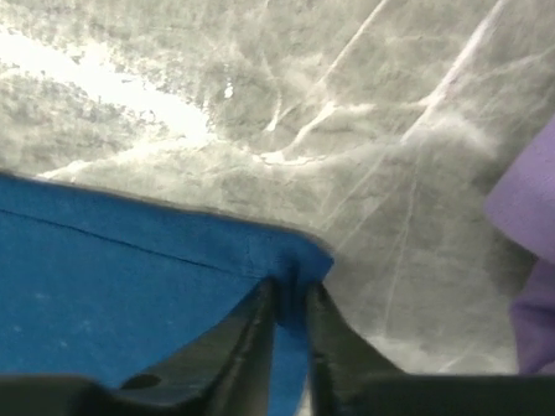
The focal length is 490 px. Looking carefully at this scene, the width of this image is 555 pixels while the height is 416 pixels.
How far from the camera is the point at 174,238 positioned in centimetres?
14.9

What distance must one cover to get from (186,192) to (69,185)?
37mm

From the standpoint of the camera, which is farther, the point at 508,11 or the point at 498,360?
the point at 498,360

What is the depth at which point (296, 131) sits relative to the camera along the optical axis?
0.13m

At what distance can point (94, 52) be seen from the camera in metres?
0.13

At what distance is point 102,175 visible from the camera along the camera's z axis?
0.15 m

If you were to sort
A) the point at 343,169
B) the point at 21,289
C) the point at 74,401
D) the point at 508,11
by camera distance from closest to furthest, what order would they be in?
the point at 74,401 → the point at 508,11 → the point at 343,169 → the point at 21,289

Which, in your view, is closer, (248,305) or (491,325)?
(248,305)

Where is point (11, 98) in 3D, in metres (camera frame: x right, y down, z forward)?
(-0.074, -0.030, 0.141)

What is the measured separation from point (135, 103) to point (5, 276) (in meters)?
0.08

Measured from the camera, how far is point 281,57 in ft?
0.39

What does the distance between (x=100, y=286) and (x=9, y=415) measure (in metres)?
0.14

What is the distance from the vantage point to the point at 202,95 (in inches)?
5.05

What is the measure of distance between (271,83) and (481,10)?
51 mm

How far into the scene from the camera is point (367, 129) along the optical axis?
0.403 ft

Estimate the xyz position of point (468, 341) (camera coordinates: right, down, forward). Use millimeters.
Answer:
(59, 41, 145)

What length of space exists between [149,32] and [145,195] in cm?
4.6

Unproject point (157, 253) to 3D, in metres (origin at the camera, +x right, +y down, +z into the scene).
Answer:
(-0.037, 0.014, 0.153)

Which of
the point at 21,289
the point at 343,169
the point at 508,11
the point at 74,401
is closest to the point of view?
the point at 74,401

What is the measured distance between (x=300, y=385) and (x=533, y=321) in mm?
80

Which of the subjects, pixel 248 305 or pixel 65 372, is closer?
pixel 248 305

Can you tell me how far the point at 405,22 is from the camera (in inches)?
4.33

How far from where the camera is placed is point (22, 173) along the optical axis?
15.2 cm
